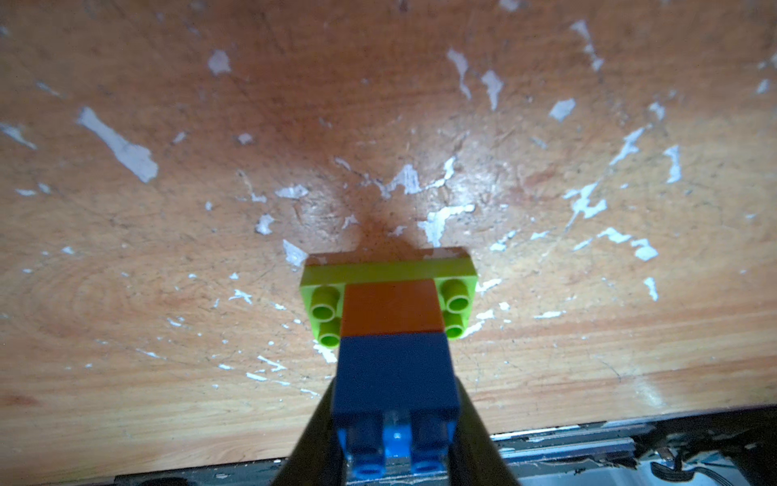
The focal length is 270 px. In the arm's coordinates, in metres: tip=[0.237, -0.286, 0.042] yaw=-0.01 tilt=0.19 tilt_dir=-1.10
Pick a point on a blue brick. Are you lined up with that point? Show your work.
Blue brick: at (393, 374)
Spot straight below the gripper: (386, 314)
Gap right in the picture ≈ -0.001 m
Gap up in the picture ≈ 0.027 m (as if seen from straight overhead; perspective puts the point's pixel below the landing spot)
Picture right, in the arm's axes = (cos(yaw), sin(yaw)) = (cos(-0.01), sin(-0.01)) = (1.000, -0.010)
Picture up, in the arm's axes = (-sin(yaw), cos(yaw)) = (0.010, 1.000)
Move = gap right * picture right + gap up * picture up = -0.001 * (1.000, -0.010) + 0.027 * (0.010, 1.000) = (-0.001, 0.027) m
Goal = tip + move = (0.237, -0.286) + (-0.001, 0.027) = (0.236, -0.259) m
Length of the move = sqrt((-0.001)^2 + 0.027^2) = 0.027 m
Lined up (within 0.02 m)? 0.027 >= 0.02, so no
